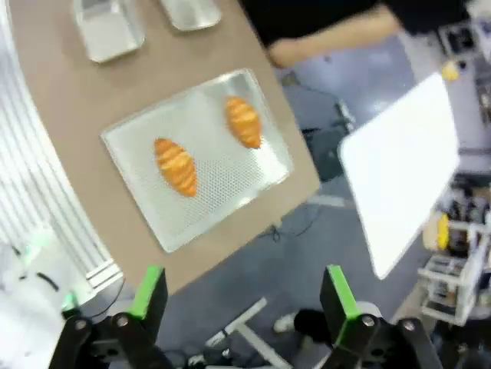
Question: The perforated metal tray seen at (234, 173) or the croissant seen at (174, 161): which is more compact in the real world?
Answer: The croissant.

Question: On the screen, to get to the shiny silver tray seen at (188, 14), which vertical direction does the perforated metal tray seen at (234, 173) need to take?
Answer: Up.

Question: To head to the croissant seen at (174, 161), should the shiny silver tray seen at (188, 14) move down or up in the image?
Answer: Down.

